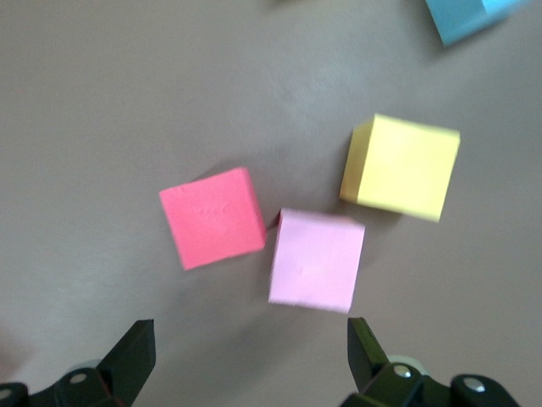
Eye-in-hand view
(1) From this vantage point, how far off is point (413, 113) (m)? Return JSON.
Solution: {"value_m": 0.283}
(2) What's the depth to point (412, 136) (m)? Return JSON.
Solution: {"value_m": 0.229}
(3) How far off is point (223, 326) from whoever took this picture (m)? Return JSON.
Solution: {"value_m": 0.305}
